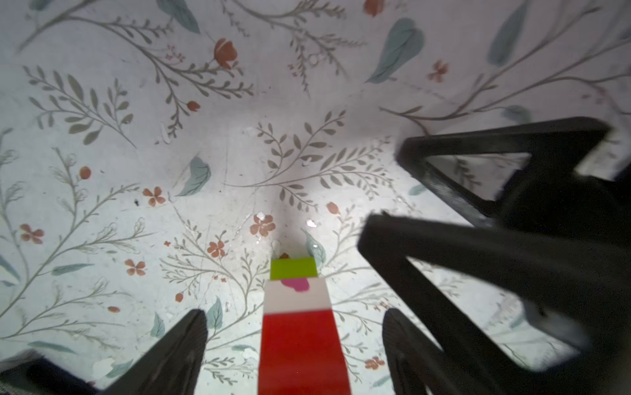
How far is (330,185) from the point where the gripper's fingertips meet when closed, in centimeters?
6.7

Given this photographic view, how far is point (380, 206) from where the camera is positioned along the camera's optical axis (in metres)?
0.134

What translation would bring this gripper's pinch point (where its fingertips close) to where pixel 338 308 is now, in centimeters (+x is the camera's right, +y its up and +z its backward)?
(2.8, -2.7, -6.8)

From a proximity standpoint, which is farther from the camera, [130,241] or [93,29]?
[130,241]

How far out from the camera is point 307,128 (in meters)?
0.116

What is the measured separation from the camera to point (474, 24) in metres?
0.102

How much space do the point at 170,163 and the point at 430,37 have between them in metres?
0.143

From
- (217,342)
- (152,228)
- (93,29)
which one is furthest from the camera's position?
(217,342)

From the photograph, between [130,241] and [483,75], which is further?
[130,241]

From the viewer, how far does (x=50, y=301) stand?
0.150 metres

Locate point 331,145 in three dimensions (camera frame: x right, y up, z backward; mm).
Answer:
(17, 26, -120)

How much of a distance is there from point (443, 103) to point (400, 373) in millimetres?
118

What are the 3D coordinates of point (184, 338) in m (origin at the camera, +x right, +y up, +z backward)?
(-0.044, -0.051, -0.084)

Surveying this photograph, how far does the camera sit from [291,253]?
0.470 feet

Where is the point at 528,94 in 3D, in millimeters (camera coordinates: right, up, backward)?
(118, 49, -114)

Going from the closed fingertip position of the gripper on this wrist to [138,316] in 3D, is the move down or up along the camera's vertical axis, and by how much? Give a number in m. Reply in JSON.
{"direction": "down", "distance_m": 0.030}

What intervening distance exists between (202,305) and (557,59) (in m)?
0.242

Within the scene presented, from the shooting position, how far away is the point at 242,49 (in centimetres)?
10.2

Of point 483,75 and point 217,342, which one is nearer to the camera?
point 483,75

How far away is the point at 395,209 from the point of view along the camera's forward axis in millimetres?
135

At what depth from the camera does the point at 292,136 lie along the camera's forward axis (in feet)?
0.384

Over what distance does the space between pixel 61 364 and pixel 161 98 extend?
0.710 ft

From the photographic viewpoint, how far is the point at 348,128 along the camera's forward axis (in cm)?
11.7

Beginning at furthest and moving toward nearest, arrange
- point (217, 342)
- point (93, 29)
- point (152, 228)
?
point (217, 342)
point (152, 228)
point (93, 29)

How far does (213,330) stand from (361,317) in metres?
0.111

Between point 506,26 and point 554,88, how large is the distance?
1.66 inches

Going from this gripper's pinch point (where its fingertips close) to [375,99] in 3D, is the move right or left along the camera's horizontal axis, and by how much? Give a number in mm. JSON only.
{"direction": "right", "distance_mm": 38}
